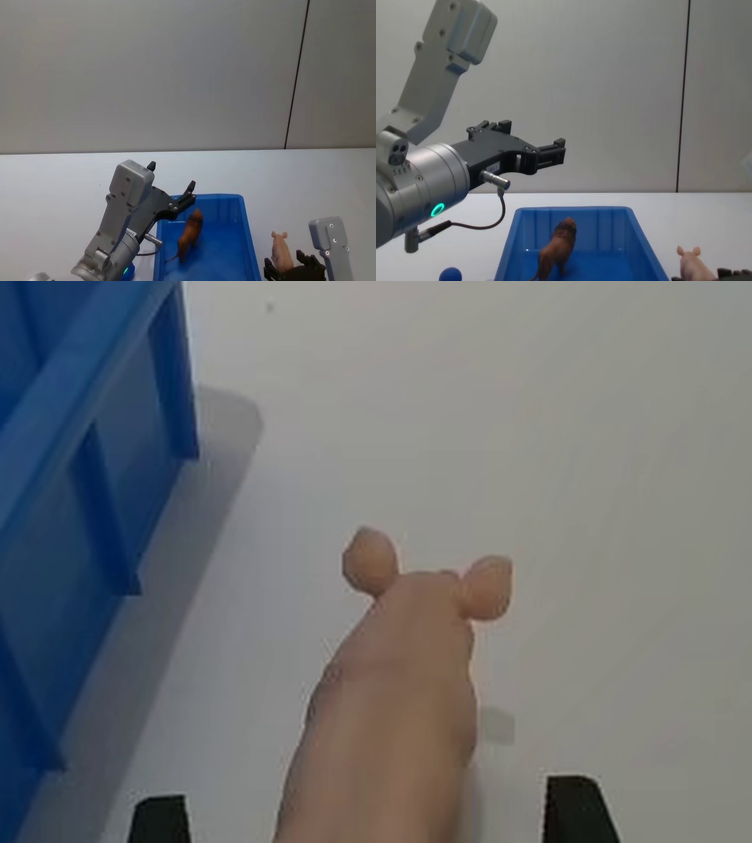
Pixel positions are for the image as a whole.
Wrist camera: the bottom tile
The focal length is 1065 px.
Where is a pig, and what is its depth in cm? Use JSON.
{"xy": [384, 718], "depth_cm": 16.4}
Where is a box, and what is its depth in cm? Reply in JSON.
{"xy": [60, 608], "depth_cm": 20.3}
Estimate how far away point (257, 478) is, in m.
0.27
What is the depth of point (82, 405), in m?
0.18
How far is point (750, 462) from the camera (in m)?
0.28
